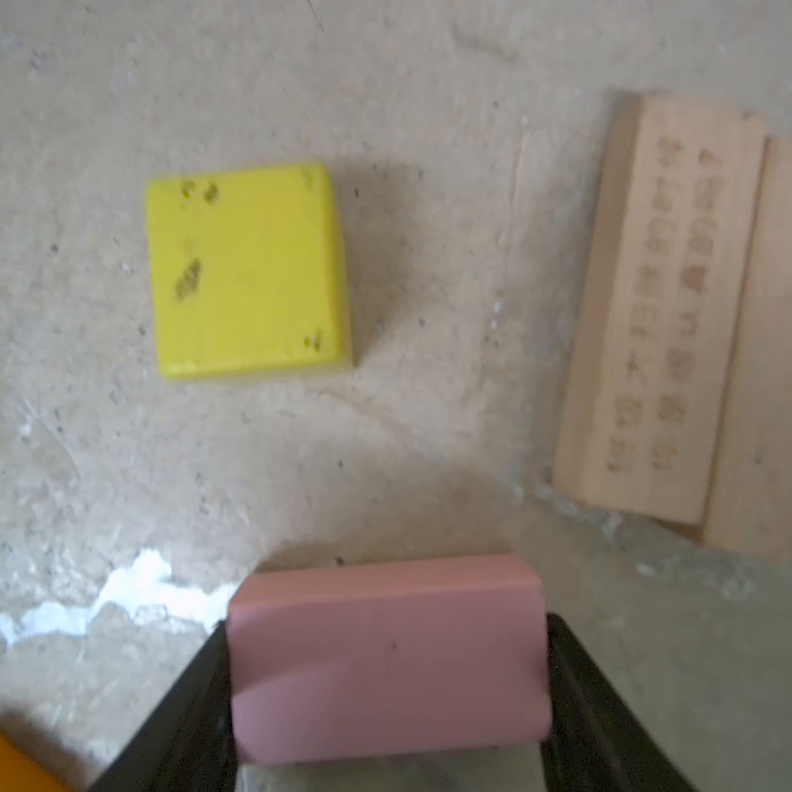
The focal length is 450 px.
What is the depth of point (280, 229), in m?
0.069
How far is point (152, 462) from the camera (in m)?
0.099
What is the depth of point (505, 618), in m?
0.082
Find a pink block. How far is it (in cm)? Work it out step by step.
Pixel: (380, 658)
Edges: (231, 671), (546, 646)
Apparent size = sqrt((546 - 231)**2 + (671 - 646)**2) = 316 px
Physical size ~ 5.8 cm
Distance from the camera = focal length * physical size / apparent size = 450 * 5.8 / 316 = 8.3 cm
